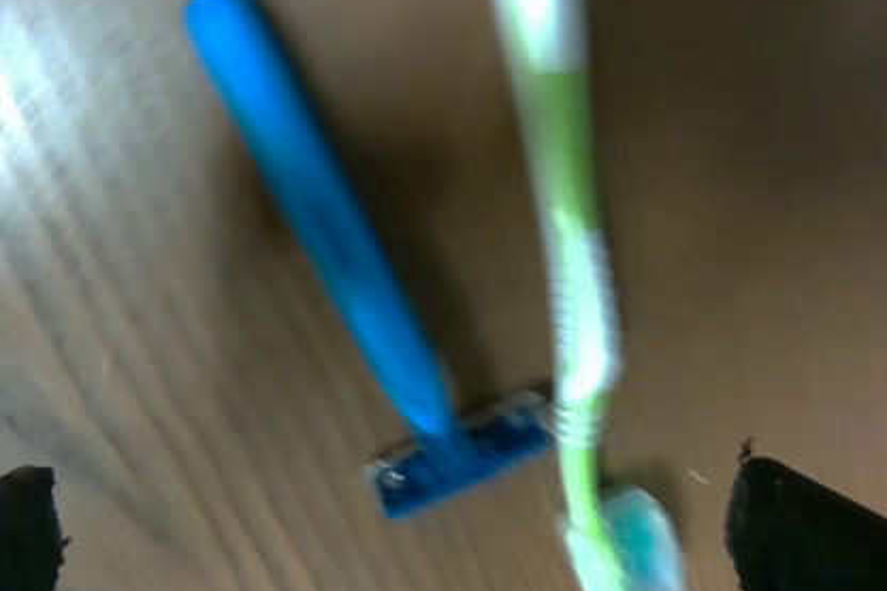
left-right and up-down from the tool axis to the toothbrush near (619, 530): right 0.059 m, then down 0.061 m
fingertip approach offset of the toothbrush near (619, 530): 0.050 m
